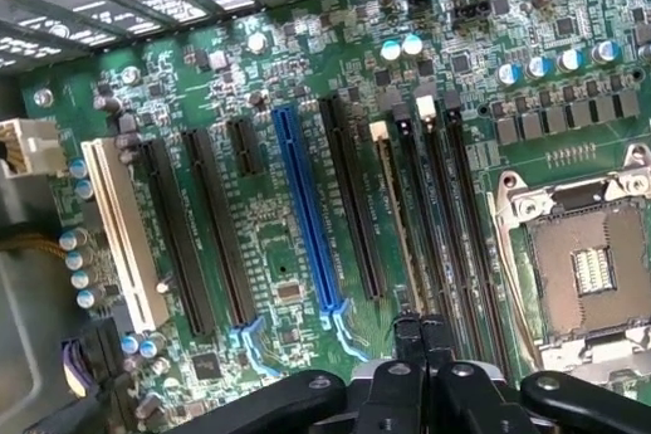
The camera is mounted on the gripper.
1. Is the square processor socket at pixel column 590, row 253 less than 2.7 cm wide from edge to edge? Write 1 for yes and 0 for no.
0
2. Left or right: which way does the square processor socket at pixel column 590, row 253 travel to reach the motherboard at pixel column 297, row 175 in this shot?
Left.
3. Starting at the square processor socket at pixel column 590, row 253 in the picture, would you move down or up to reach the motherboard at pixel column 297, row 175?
Up.
